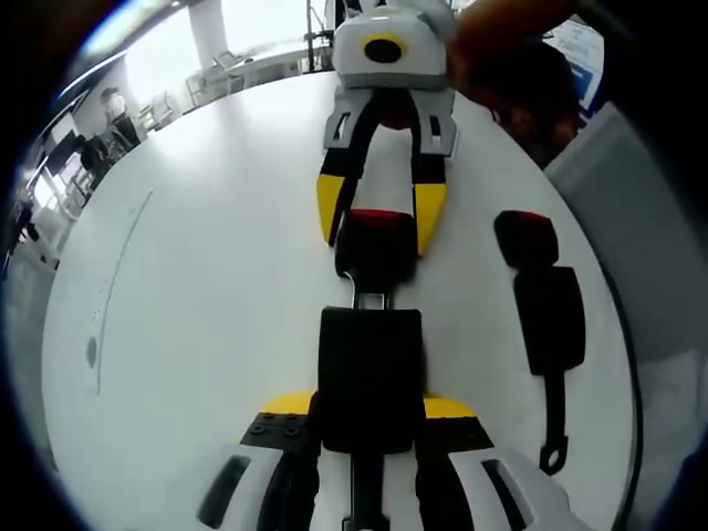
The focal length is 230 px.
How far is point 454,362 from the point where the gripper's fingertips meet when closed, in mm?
54

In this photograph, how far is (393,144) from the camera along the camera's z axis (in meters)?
0.23

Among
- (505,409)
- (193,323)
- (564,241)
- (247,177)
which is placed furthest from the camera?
(247,177)

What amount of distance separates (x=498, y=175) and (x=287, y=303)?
0.823 feet

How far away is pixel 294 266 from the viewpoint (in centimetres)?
16.2

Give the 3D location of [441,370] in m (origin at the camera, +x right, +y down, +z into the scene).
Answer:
(0.046, 0.052, 0.130)

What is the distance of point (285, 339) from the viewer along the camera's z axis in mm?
139

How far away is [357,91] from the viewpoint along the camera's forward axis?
0.439ft

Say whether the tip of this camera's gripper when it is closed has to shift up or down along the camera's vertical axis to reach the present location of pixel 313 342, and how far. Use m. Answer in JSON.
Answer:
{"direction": "up", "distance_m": 0.023}

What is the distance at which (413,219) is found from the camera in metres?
0.15

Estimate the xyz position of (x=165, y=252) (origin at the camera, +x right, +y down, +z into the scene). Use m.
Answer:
(-0.205, -0.033, 0.172)

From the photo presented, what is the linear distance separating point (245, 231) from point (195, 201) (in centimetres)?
10.6

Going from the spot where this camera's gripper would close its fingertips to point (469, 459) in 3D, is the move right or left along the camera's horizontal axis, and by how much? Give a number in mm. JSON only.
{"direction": "right", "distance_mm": 27}

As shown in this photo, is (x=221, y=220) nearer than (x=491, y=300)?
No

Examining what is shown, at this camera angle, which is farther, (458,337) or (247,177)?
(247,177)

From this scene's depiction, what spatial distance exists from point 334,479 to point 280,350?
8.8 cm

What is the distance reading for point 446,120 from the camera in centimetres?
12.8

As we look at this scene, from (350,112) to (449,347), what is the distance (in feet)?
0.59

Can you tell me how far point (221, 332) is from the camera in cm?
14.0

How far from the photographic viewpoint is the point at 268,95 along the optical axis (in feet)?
1.16

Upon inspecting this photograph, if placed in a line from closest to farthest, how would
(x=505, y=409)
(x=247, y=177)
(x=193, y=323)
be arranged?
1. (x=505, y=409)
2. (x=193, y=323)
3. (x=247, y=177)

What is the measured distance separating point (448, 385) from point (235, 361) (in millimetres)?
137

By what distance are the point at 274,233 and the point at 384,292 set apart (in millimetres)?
101

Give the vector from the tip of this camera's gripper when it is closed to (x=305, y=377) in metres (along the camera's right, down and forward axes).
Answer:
(-0.039, -0.003, 0.013)

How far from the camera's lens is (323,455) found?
0.355 ft

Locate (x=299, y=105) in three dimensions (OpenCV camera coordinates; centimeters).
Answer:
(-11.4, -30.5, 30.1)
